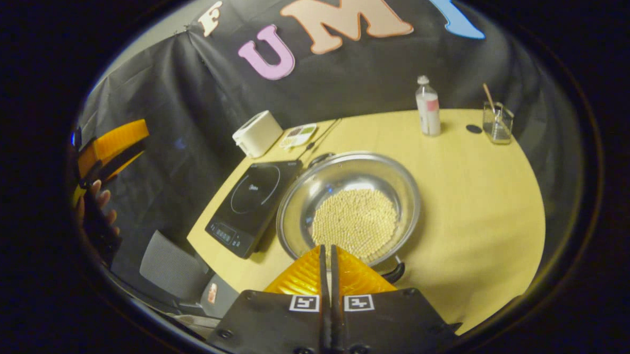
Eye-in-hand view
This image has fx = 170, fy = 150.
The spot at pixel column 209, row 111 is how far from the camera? It's about 80.8 centimeters away.
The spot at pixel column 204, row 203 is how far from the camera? It's about 79.8 centimeters away.
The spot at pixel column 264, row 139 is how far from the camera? It's about 75.2 centimeters away.
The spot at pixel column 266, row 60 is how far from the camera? It's about 52.1 centimeters away.
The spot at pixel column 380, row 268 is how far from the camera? It's about 23.1 centimeters away.
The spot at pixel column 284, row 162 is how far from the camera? It's about 51.4 centimeters away.
